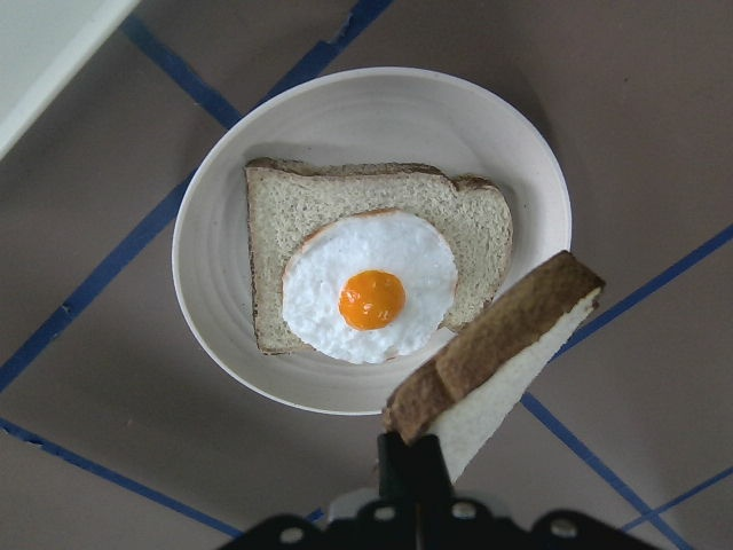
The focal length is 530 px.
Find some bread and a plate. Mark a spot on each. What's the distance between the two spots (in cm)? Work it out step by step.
Bread: at (459, 395), depth ≈ 14.8 cm
Plate: at (380, 114), depth ≈ 23.5 cm
Difference in the image plane ≈ 10.7 cm
Depth difference = 23.5 - 14.8 = 8.7 cm
Distance = √(difference in the image plane² + depth difference²) = √(10.7² + 8.7²) = 13.8 cm
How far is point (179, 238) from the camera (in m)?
0.24
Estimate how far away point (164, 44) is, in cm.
22.2
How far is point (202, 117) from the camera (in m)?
0.24
